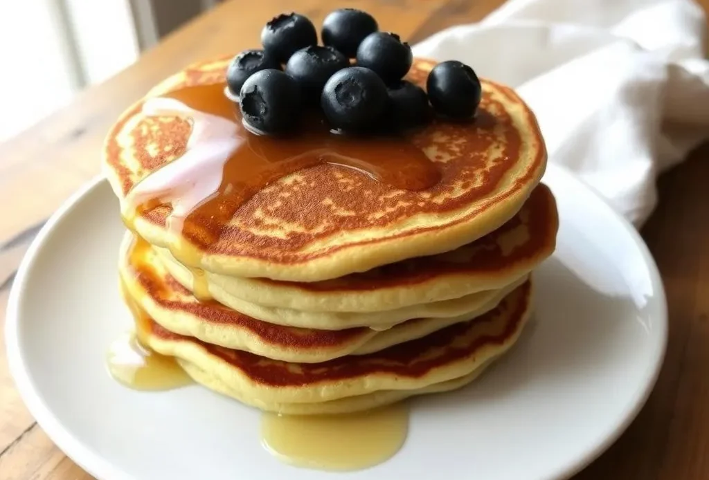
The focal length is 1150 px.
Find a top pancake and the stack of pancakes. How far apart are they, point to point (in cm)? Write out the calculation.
Top pancake: at (334, 197), depth ≈ 29.0 cm
Stack of pancakes: at (334, 261), depth ≈ 27.0 cm
Difference in the image plane ≈ 1.6 cm
Depth difference = 29.0 − 27.0 = 2.0 cm
Straight-line distance = √(difference in the image plane² + depth difference²) = √(1.6² + 2.0²) = 2.6 cm
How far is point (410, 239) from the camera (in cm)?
27.2
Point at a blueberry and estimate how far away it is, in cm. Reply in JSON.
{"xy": [354, 98], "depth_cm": 30.2}
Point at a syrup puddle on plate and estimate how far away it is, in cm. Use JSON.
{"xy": [336, 438], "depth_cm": 28.6}
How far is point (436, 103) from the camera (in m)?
0.321
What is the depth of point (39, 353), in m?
0.301
